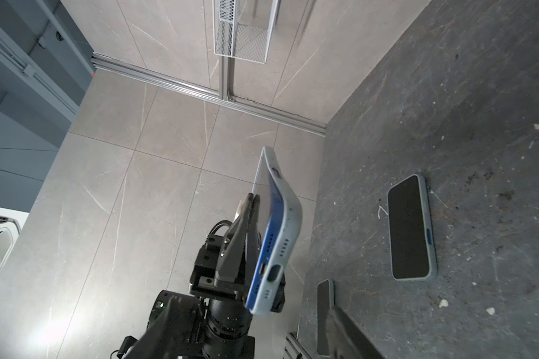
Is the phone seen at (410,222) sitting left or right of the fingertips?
Right

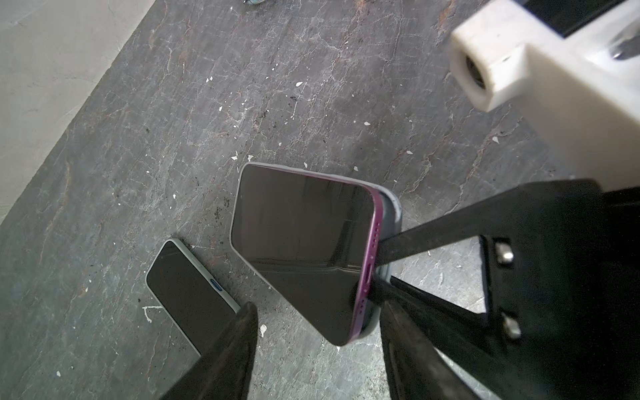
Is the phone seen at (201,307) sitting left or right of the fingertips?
Left

